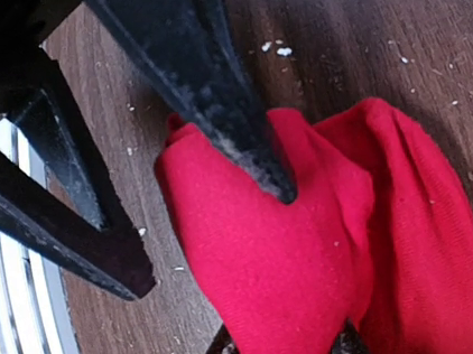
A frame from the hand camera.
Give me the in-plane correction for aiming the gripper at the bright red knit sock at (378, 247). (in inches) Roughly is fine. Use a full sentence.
For a straight-on approach to the bright red knit sock at (378, 247), shift the end effector 1 in right and 1 in up.
